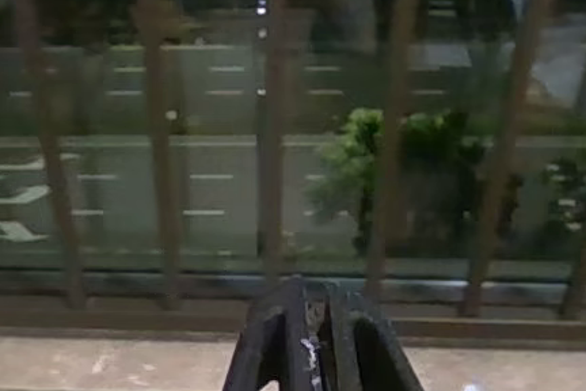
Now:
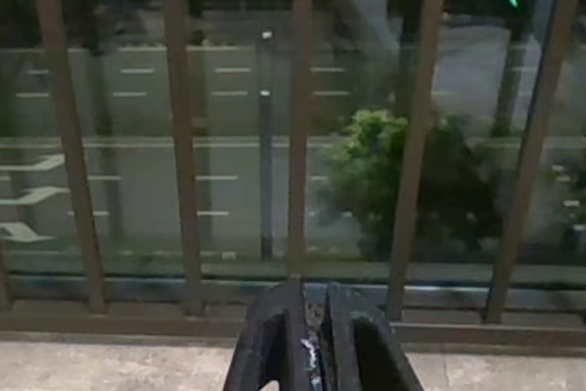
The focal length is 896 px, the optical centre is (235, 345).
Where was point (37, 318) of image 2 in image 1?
[207, 317]
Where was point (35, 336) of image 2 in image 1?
[202, 335]
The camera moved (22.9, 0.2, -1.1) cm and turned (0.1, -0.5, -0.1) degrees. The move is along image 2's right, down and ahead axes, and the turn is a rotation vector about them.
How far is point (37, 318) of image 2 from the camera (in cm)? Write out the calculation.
In image 1: (207, 317)
Lens distortion: small
With the camera's turn undone = (207, 317) rotated by (-0.1, 0.5, 0.1) degrees = (215, 319)
Parallax in x = 215 − 37 = 178 px
Pixels from centre = 215 − 235 = -20 px
Depth = (focal length × move right − pixels from centre × move ahead) / parallax = (896 × 22.9 − (-20) × (-1.1)) / 178 = (20518.4 − 22) / 178 = 20496.4 / 178 = 115.1 cm
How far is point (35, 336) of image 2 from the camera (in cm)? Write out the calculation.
In image 1: (202, 335)
Lens distortion: small
With the camera's turn undone = (202, 335) rotated by (-0.1, 0.5, 0.1) degrees = (210, 337)
Parallax in x = 210 − 35 = 175 px
Pixels from centre = 210 − 235 = -25 px
Depth = (focal length × move right − pixels from centre × move ahead) / parallax = (896 × 22.9 − (-25) × (-1.1)) / 175 = (20518.4 − 27.5) / 175 = 20490.9 / 175 = 117.1 cm
